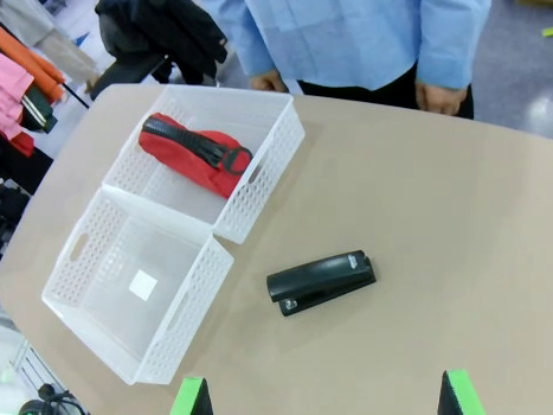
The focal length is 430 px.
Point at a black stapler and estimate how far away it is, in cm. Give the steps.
Pixel: (303, 286)
Edge pixels: (272, 297), (370, 264)
Size in pixels = √((370 - 272)² + (297 - 264)²) = 103 px
True size ≈ 11.3 cm
Distance from the camera = focal length × true size / size in pixels = 430 × 11.3 / 103 = 47.2 cm
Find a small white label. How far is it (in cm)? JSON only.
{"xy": [143, 283], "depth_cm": 61.8}
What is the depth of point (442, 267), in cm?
46.4
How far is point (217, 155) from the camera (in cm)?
54.0
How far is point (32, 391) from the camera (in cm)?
83.0
